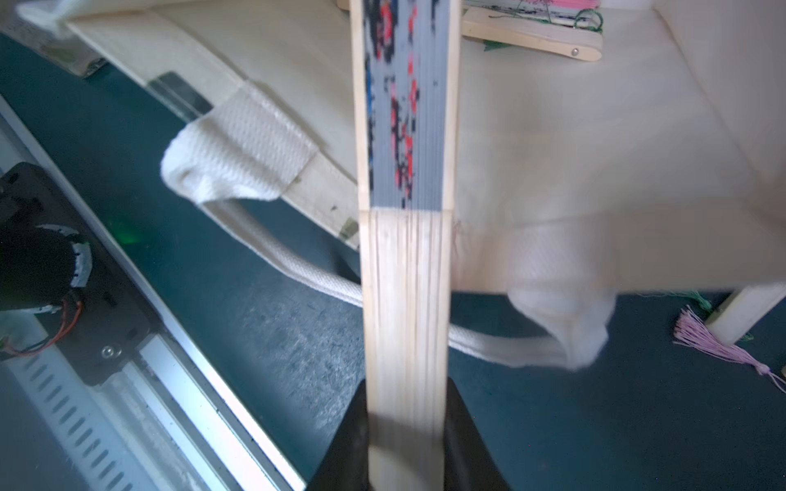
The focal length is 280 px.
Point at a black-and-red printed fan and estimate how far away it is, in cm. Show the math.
Pixel: (407, 254)
Endpoints: (360, 245), (450, 245)
Apparent size = 450 - 360 = 90 px
Physical size ≈ 2.1 cm
Depth = focal length · physical size / apparent size = 280 · 2.1 / 90 = 6.5 cm
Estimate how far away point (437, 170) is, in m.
0.061
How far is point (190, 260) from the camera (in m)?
0.257
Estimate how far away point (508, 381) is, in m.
0.238
